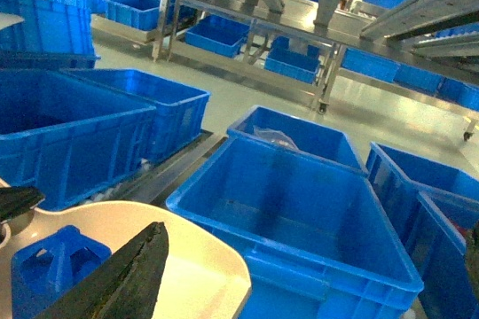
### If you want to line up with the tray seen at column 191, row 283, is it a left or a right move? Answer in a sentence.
With respect to the fingers, the tray seen at column 191, row 283 is located on the left.

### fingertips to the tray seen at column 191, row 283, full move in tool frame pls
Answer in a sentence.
Using the gripper's own axes, the move from the fingertips to the tray seen at column 191, row 283 is 8.0 centimetres left, 19.6 centimetres down and 12.6 centimetres forward.

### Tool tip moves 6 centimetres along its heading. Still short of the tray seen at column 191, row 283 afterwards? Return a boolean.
True

